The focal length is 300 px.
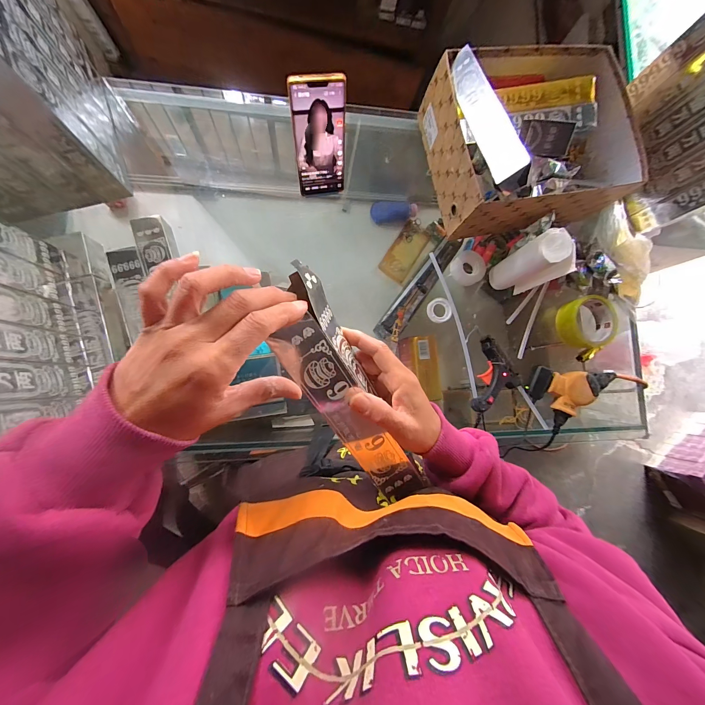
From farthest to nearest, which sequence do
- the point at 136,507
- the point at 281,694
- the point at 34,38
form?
the point at 34,38
the point at 136,507
the point at 281,694

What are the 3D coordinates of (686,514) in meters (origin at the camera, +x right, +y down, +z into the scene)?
(1.505, 0.732, 1.353)

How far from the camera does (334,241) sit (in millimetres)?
765

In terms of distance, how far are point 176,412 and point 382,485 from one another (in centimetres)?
20.8

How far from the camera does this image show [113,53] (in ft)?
3.699

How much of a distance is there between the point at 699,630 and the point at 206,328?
249.0cm

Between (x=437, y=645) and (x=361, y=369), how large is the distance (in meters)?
0.195

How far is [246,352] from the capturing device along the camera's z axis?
19.4cm

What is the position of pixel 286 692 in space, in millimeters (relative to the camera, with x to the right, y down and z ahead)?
(-34, 175, 155)

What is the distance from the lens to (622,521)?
1.406m

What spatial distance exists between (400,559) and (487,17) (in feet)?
5.365

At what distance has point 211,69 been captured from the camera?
1.201m

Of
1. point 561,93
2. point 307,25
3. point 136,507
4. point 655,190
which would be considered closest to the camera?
point 136,507

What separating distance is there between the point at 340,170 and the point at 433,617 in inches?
21.04

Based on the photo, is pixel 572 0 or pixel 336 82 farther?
pixel 572 0

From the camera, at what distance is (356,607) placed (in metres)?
0.189

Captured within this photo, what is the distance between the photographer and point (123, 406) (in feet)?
0.588

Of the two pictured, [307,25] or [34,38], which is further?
[307,25]

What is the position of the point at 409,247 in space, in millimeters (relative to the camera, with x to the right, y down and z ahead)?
(143, -260, 748)

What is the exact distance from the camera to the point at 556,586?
0.691 ft

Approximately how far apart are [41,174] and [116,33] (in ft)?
3.927

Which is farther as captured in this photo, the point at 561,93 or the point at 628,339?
the point at 628,339

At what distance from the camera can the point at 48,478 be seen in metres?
0.173
